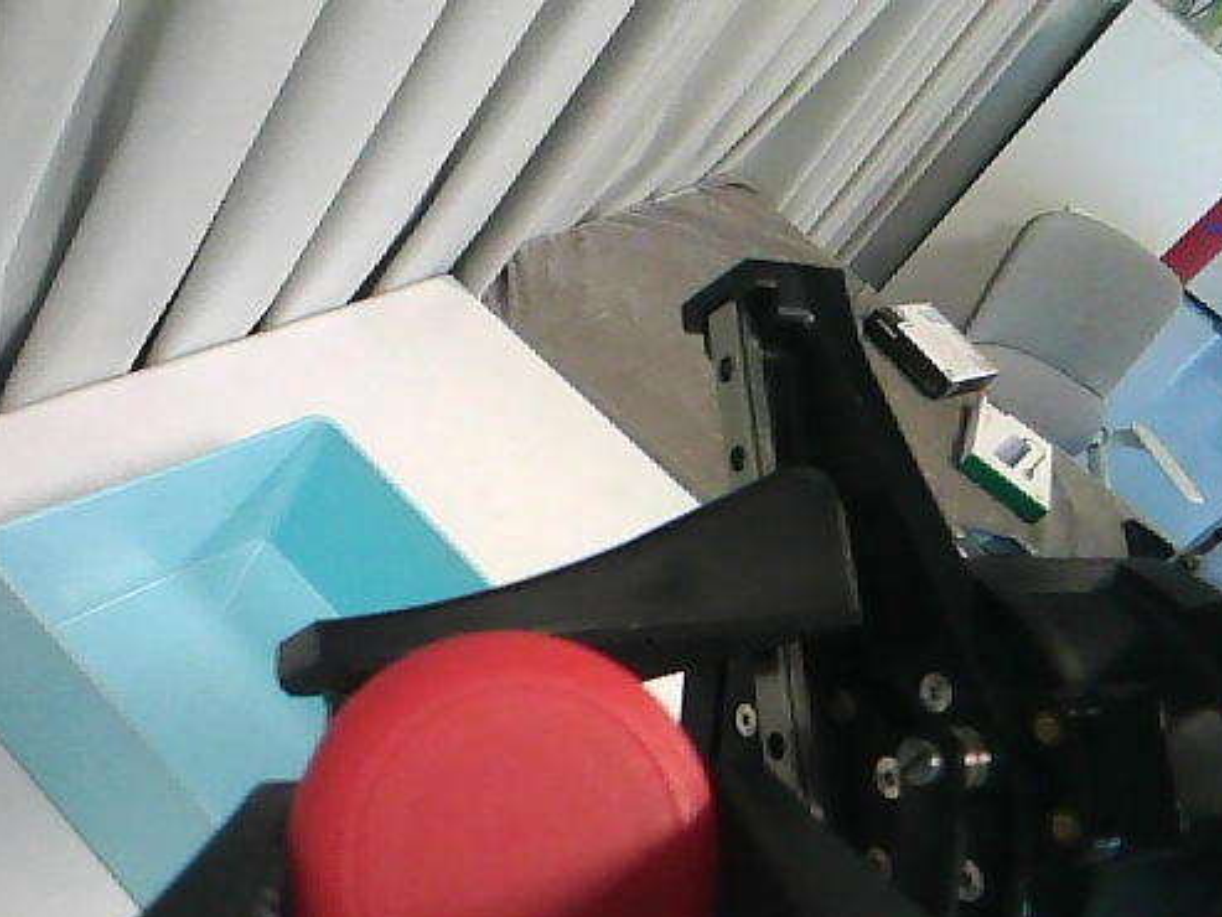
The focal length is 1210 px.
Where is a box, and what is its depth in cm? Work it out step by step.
Location: (1007, 459)
Opposite edges: (968, 427), (1049, 492)
Size in pixels = √((1049 − 968)² + (492 − 427)²) = 104 px
Physical size ≈ 12.4 cm
Depth = focal length × physical size ÷ size in pixels = 1210 × 12.4 ÷ 104 = 144.3 cm
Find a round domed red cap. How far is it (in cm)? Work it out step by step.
Location: (506, 831)
Opposite edges: (293, 861), (717, 861)
Size in pixels = 717 − 293 = 424 px
Physical size ≈ 3.6 cm
Depth = focal length × physical size ÷ size in pixels = 1210 × 3.6 ÷ 424 = 10.3 cm
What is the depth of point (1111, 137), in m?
2.014
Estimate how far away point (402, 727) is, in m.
0.102
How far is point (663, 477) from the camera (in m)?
1.055
